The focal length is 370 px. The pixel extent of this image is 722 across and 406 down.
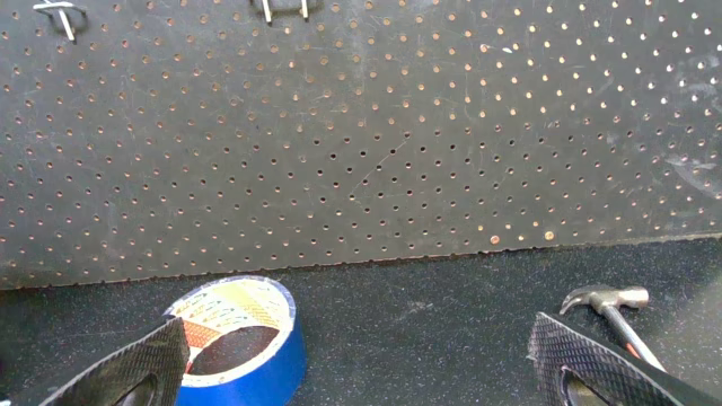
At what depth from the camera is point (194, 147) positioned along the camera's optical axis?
0.316 metres

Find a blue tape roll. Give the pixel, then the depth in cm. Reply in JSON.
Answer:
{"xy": [236, 332], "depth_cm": 29.3}

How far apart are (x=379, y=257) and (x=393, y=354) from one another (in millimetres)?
104

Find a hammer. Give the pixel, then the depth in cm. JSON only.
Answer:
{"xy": [610, 305], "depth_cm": 27.3}

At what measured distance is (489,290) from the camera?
31.2 cm

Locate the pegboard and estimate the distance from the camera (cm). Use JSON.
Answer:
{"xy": [394, 134], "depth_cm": 31.1}

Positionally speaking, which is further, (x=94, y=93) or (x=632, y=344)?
(x=94, y=93)

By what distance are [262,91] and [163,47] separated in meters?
0.083

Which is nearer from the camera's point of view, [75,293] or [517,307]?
[517,307]

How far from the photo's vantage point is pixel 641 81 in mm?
298

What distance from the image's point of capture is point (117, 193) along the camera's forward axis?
0.329m

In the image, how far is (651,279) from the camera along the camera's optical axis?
308 mm

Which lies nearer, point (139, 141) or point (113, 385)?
point (113, 385)

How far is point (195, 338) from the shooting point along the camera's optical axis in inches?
10.66

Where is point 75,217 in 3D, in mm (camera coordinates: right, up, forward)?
(-261, -10, 336)

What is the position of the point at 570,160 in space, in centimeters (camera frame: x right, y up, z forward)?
(18.4, 4.0, 31.9)

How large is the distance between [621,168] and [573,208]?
0.051 meters

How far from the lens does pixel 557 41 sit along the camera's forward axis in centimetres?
28.7

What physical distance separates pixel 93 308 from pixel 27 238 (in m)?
0.096

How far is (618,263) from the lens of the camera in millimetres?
328
